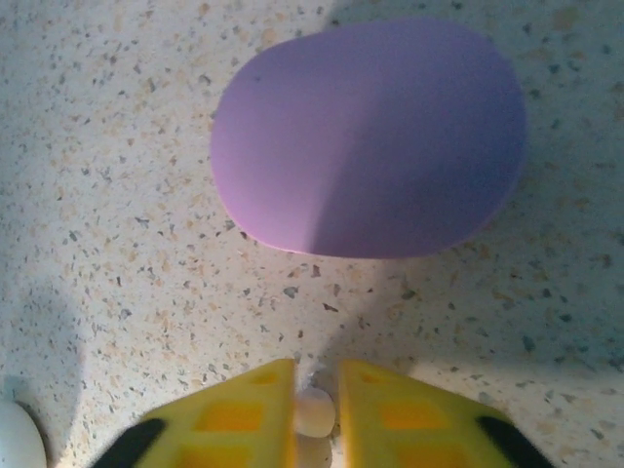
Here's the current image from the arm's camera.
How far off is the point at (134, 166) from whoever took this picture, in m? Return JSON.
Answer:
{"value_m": 0.127}
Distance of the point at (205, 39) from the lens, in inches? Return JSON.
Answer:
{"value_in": 4.3}
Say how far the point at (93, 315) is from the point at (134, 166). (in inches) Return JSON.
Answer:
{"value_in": 2.5}
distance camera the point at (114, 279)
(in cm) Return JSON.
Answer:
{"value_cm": 13.7}
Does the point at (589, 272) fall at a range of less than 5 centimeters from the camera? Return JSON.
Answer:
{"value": false}
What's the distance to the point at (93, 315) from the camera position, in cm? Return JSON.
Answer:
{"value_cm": 14.6}
